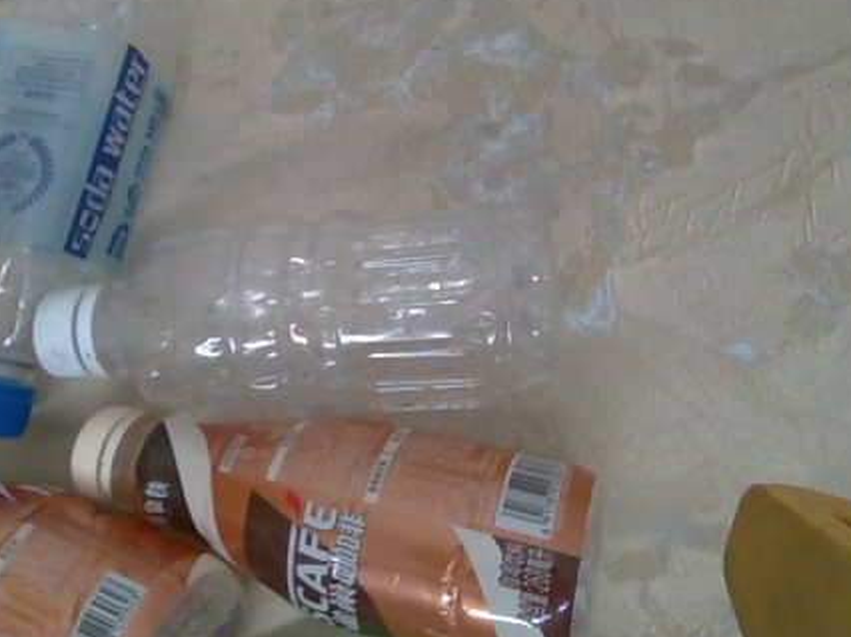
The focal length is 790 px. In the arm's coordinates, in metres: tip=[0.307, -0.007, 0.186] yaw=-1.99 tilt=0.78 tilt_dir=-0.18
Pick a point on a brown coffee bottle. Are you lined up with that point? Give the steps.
Brown coffee bottle: at (356, 544)
Spot straight below the gripper: (440, 491)
Gap right in the image ≈ -0.023 m
Gap up in the image ≈ -0.013 m
Image right, in the arm's axes = (cos(yaw), sin(yaw)) = (cos(-1.99), sin(-1.99)) = (-0.407, -0.913)
Image up, in the arm's axes = (-sin(yaw), cos(yaw)) = (0.913, -0.407)
Move = gap right × image right + gap up × image up = -0.023 × (-0.407, -0.913) + (-0.013) × (0.913, -0.407) = (-0.003, 0.026) m
Target = tip + move = (0.307, -0.007) + (-0.003, 0.026) = (0.304, 0.019) m
Distance to move = √((-0.003)² + 0.026²) = 0.026 m
Lined up (within 0.02 m)? 0.026 ≥ 0.02, so no
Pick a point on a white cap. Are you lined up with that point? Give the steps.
White cap: at (68, 332)
Spot straight below the gripper: (440, 491)
Gap right in the image ≈ -0.118 m
Gap up in the image ≈ 0.047 m
Image right, in the arm's axes = (cos(yaw), sin(yaw)) = (cos(-1.99), sin(-1.99)) = (-0.407, -0.913)
Image up, in the arm's axes = (-sin(yaw), cos(yaw)) = (0.913, -0.407)
Move = gap right × image right + gap up × image up = -0.118 × (-0.407, -0.913) + 0.047 × (0.913, -0.407) = (0.091, 0.089) m
Target = tip + move = (0.307, -0.007) + (0.091, 0.089) = (0.398, 0.082) m
Distance to move = √(0.091² + 0.089²) = 0.127 m
Lined up (within 0.02 m)? 0.127 ≥ 0.02, so no
